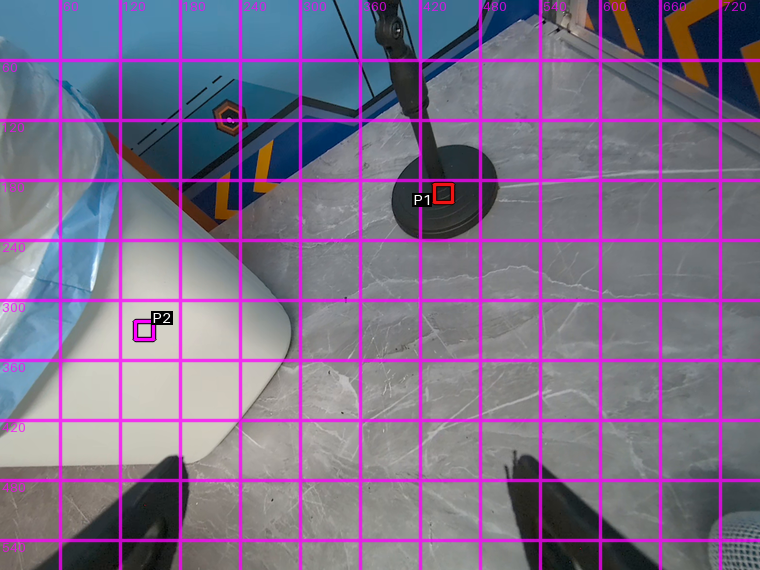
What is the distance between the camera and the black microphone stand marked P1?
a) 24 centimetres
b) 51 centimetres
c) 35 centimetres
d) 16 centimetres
c
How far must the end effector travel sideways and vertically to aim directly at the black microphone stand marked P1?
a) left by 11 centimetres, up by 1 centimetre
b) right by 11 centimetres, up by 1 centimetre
b
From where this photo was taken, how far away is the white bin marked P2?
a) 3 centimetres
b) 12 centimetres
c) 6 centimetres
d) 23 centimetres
d
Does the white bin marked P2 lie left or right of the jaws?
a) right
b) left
b
